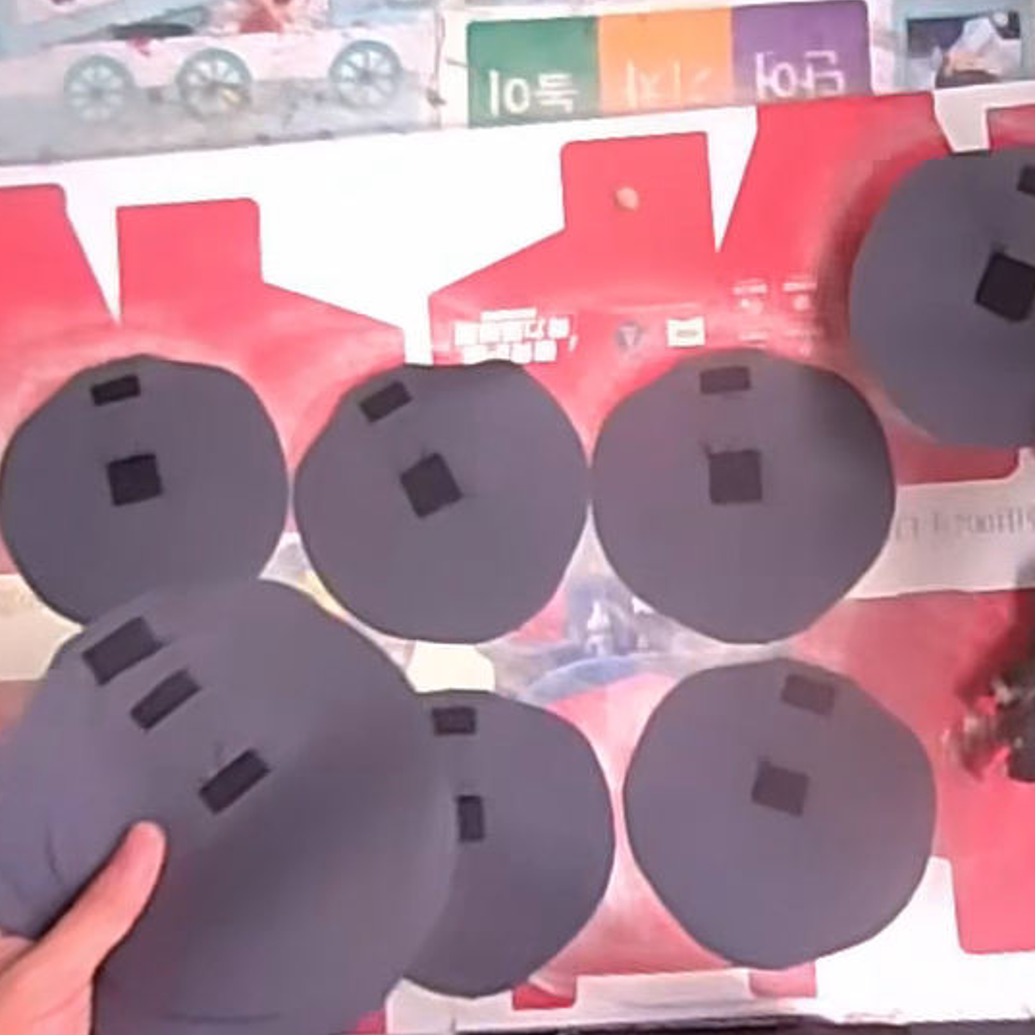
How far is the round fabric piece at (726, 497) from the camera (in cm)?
66.9
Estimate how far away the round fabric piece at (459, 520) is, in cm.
67.6
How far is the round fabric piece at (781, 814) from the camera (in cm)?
65.9
